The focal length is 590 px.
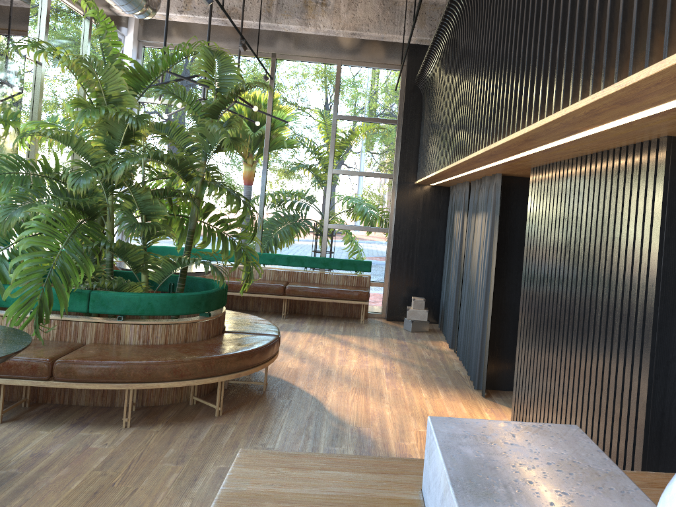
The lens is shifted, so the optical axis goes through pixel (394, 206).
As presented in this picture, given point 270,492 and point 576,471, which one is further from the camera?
point 270,492

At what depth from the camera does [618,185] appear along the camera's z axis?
9.74 feet

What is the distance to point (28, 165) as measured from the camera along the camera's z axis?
15.6ft

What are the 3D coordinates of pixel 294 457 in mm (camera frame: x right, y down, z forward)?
(-221, 557, 1300)

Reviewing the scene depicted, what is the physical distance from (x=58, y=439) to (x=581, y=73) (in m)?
3.77

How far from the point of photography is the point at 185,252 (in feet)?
16.7

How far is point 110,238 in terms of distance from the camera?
16.5ft

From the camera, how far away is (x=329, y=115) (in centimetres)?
876

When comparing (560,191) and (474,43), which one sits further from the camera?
(474,43)

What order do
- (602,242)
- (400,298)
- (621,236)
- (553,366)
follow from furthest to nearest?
(400,298), (553,366), (602,242), (621,236)

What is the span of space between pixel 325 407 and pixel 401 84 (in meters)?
5.37

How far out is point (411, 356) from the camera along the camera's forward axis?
658cm

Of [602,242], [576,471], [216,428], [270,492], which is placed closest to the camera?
[576,471]

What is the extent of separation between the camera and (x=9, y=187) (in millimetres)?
4510

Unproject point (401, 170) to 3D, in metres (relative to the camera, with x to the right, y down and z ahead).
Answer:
(0.10, -0.53, 8.59)

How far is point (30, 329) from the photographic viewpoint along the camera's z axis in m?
4.29

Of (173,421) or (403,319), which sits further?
(403,319)

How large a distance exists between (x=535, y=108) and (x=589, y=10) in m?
0.66

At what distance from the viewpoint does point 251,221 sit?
5.16 m

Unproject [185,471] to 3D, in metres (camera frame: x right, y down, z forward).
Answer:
(-1.21, 1.54, 3.42)

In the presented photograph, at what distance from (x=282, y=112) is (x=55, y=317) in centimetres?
501

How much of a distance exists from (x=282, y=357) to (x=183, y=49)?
3.22 m

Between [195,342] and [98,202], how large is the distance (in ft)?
5.11
